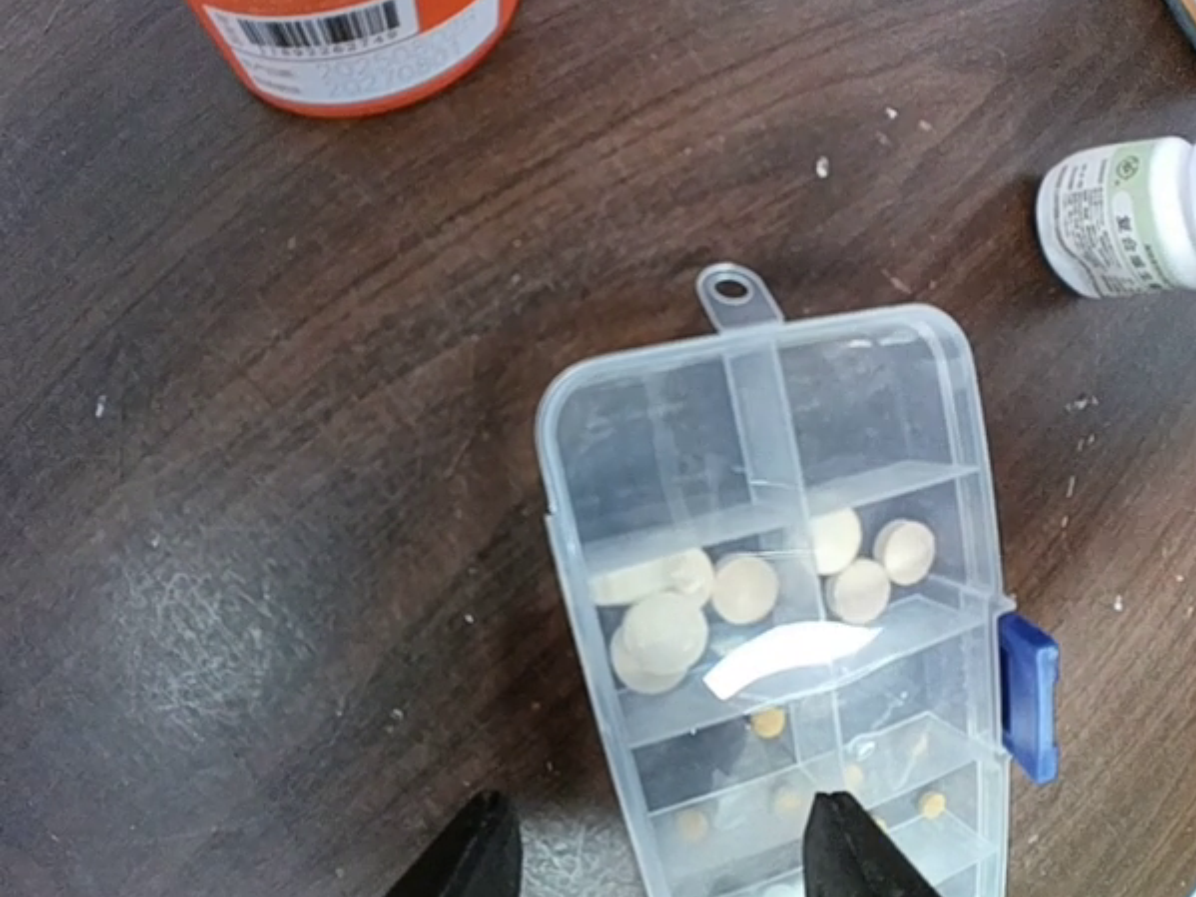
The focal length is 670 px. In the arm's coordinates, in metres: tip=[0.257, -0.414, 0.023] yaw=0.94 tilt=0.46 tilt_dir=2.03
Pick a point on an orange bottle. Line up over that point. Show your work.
Orange bottle: pixel (322, 48)
Where the gripper would land: (660, 820)
Error right in the picture ≈ -0.048 m
Error up in the picture ≈ 0.110 m
Picture right, in the arm's axes = (cos(yaw), sin(yaw)) = (cos(0.94), sin(0.94)) = (0.590, 0.808)
Picture up, in the arm's axes = (-sin(yaw), cos(yaw)) = (-0.808, 0.590)
Move = error right × picture right + error up × picture up = -0.048 × (0.590, 0.808) + 0.110 × (-0.808, 0.590) = (-0.117, 0.026) m
Goal = tip + move = (0.257, -0.414) + (-0.117, 0.026) = (0.140, -0.388) m
Length of the move = √((-0.117)² + 0.026²) = 0.120 m
Lined up to begin with (within 0.02 m)? 0.120 ≥ 0.02, so no
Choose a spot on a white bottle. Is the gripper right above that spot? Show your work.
White bottle: pixel (1151, 214)
Where the gripper would land: (660, 820)
Error right in the picture ≈ 0.083 m
Error up in the picture ≈ 0.099 m
Picture right, in the arm's axes = (cos(yaw), sin(yaw)) = (cos(0.94), sin(0.94)) = (0.590, 0.808)
Picture up, in the arm's axes = (-sin(yaw), cos(yaw)) = (-0.808, 0.590)
Move = error right × picture right + error up × picture up = 0.083 × (0.590, 0.808) + 0.099 × (-0.808, 0.590) = (-0.031, 0.125) m
Goal = tip + move = (0.257, -0.414) + (-0.031, 0.125) = (0.226, -0.289) m
Length of the move = √((-0.031)² + 0.125²) = 0.129 m
Lined up (within 0.02 m)? 0.129 ≥ 0.02, so no
